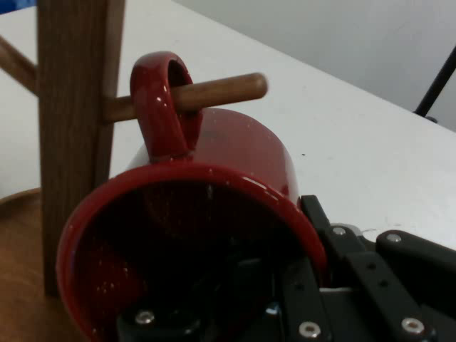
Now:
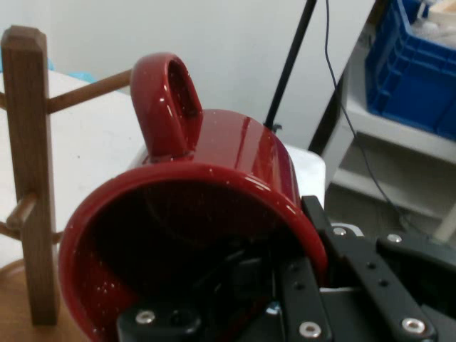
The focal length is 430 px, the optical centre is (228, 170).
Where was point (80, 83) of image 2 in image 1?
[193, 15]
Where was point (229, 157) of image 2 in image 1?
moved
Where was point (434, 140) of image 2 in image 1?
out of view
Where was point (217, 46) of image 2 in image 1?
[358, 21]
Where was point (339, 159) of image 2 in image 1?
out of view
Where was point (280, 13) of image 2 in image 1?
out of view
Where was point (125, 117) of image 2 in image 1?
[241, 59]
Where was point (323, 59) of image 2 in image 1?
out of view
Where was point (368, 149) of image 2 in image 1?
out of view
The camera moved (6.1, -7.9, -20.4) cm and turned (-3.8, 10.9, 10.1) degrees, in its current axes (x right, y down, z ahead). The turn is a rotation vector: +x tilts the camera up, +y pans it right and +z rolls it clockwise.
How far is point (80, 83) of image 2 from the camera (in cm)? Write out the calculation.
In image 1: (193, 15)
Lens distortion: small
Corrected for the turn = (193, 15) rotated by (3.8, -10.9, -10.1) degrees = (75, -9)
Disparity in y = -9 - 83 = -92 px
Pixels from centre = -9 - 170 = -179 px
Depth = (focal length × move down - pixels from centre × move ahead) / disparity = (430 × (-7.9) - (-179) × (-20.4)) / (-92) = (-3397 - 3651.6) / (-92) = -7048.6 / (-92) = 76.6 cm
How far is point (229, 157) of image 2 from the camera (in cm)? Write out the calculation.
In image 1: it moved, so can't triangulate
Estimated depth ≈ 13.9 cm
